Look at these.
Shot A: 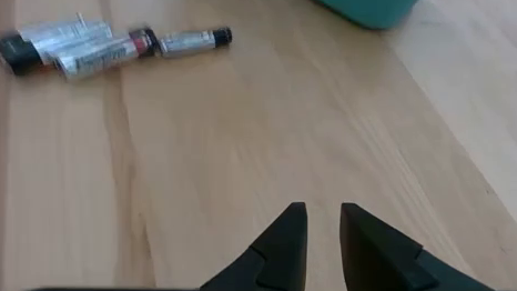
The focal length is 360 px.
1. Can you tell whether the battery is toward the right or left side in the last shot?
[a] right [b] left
b
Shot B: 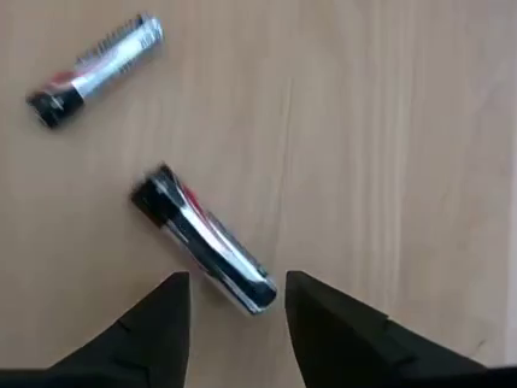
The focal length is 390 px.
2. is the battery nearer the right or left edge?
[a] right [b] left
b
